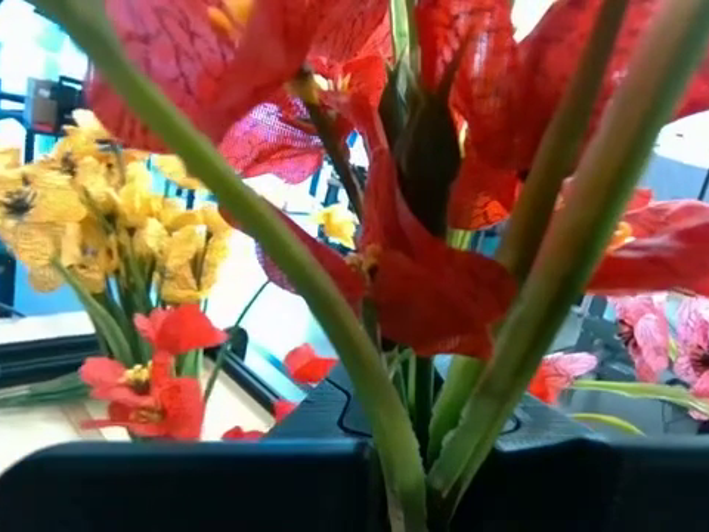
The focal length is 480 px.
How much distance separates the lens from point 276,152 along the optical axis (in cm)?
8.2

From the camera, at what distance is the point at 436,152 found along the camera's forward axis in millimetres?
73

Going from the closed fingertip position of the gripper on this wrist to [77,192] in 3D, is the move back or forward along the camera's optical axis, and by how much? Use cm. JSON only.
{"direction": "forward", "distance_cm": 8.2}

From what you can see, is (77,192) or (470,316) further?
(77,192)

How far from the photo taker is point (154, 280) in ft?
0.709

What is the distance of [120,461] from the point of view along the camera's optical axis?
0.113ft

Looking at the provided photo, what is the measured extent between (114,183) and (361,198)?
0.169m

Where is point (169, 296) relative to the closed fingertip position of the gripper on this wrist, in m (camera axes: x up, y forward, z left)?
(0.004, 0.112, 0.097)

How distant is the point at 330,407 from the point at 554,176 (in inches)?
1.71

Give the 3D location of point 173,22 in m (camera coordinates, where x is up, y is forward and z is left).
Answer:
(0.035, 0.068, 0.026)

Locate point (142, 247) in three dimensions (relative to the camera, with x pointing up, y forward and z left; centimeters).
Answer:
(0.8, 20.9, 9.2)

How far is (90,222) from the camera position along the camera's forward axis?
19.7 cm

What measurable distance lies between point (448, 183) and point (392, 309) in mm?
21

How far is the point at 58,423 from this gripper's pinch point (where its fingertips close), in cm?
53.7

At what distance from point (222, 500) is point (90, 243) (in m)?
0.191

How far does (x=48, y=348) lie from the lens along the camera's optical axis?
60.9cm

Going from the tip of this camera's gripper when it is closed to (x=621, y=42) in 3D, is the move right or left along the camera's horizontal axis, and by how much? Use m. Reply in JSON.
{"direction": "right", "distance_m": 0.021}

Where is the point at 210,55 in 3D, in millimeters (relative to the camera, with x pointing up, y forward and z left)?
(31, 70, 21)

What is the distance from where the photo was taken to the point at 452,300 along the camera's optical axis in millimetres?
69

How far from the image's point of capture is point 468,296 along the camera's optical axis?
68 millimetres

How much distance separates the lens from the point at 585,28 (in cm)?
6.1

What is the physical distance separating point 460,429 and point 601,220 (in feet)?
0.107
